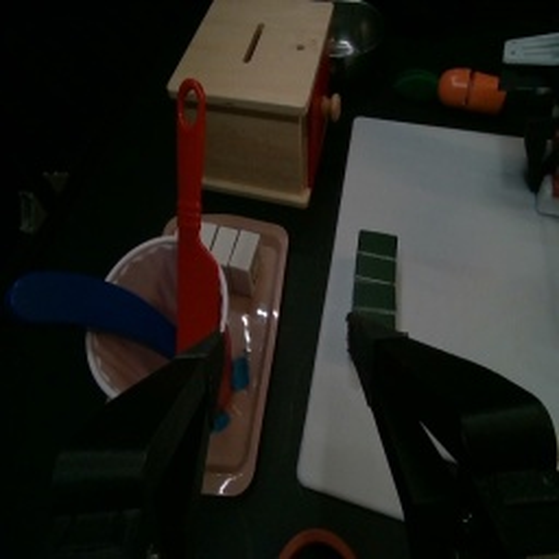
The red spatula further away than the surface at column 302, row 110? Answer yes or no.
No.
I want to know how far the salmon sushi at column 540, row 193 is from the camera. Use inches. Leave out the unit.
Not found.
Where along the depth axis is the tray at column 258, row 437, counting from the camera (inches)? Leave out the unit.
11.6
